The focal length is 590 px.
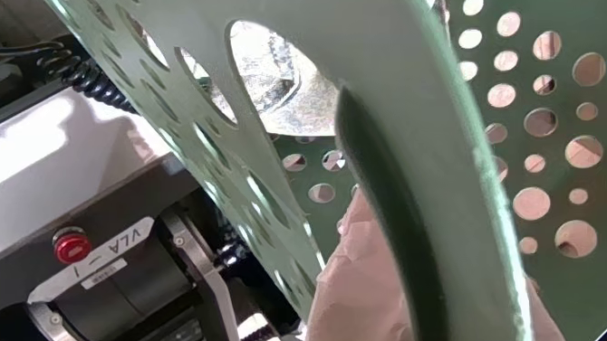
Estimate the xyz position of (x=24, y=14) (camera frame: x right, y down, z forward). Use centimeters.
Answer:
(-28.4, -15.8, 64.9)

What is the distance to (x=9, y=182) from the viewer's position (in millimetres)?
451

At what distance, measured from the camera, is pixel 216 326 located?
0.70 meters

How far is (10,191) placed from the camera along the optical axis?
0.46 meters

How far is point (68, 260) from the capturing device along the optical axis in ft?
1.68

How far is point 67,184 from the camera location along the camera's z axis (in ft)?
1.56

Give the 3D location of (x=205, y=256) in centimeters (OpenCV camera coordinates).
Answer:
(-10.8, 9.6, 66.3)

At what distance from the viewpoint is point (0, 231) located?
46.8 centimetres

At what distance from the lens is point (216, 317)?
69.0 cm

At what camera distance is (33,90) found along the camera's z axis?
0.44m

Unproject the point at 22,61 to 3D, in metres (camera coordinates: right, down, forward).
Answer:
(-0.200, -0.077, 0.452)

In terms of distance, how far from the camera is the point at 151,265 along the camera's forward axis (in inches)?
24.81
